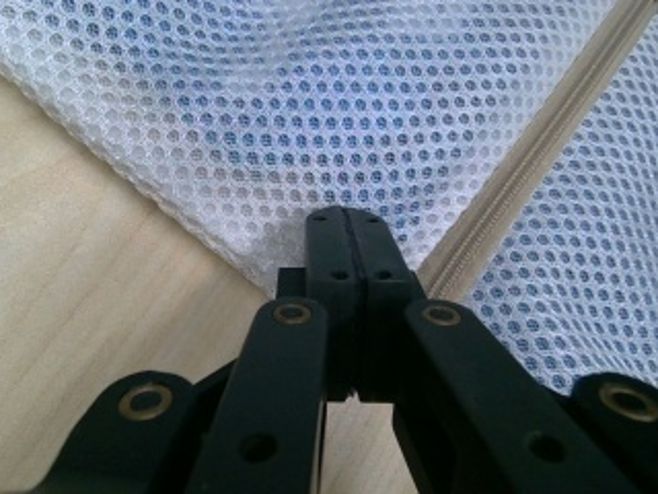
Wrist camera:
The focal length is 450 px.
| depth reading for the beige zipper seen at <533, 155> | 0.120 meters |
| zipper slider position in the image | not found |
